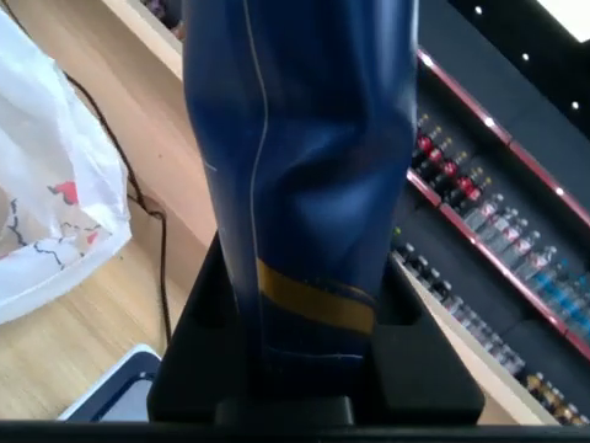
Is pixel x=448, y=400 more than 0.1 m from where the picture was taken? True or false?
false
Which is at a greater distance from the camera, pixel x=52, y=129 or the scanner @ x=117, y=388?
pixel x=52, y=129
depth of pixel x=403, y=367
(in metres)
about 0.071 m
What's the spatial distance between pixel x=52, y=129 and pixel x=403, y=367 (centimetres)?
about 32.8 cm
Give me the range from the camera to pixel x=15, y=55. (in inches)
about 10.6 in
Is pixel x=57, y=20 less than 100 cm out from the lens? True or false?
true
